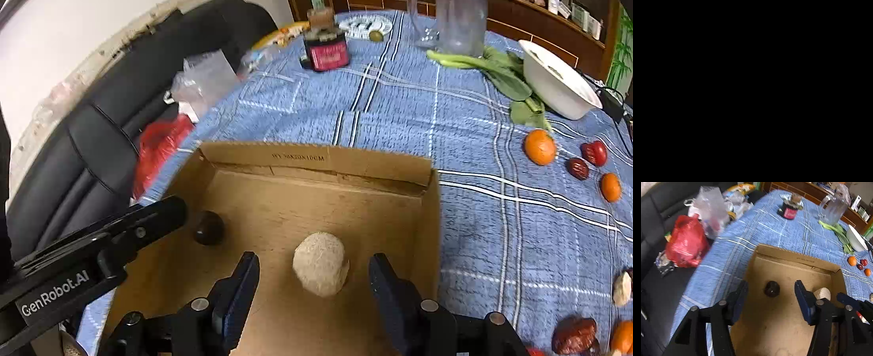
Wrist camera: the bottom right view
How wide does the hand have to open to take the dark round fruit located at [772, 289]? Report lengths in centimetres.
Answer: 2.6
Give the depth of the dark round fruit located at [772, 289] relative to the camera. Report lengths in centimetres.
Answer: 15.6
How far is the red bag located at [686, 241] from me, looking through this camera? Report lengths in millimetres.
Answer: 360
